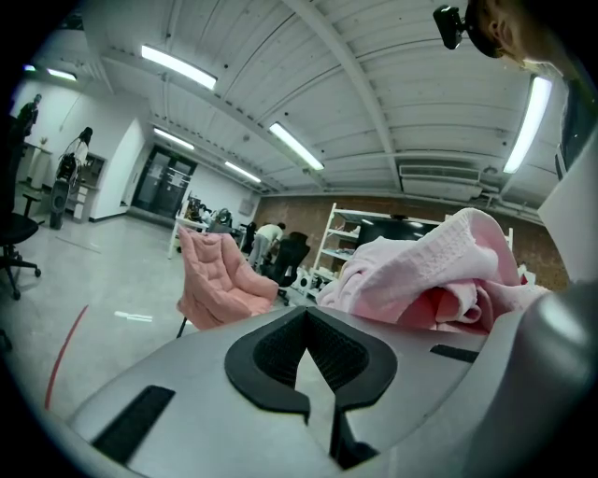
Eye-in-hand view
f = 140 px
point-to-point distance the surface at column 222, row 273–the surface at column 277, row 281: 101 cm
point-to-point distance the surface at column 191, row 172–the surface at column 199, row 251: 589 cm
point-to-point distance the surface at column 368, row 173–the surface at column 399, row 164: 85 cm
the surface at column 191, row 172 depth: 453 cm
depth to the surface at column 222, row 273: 110 cm
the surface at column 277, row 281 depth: 199 cm
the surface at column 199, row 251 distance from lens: 89 cm
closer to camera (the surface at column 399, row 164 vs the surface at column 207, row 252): the surface at column 207, row 252
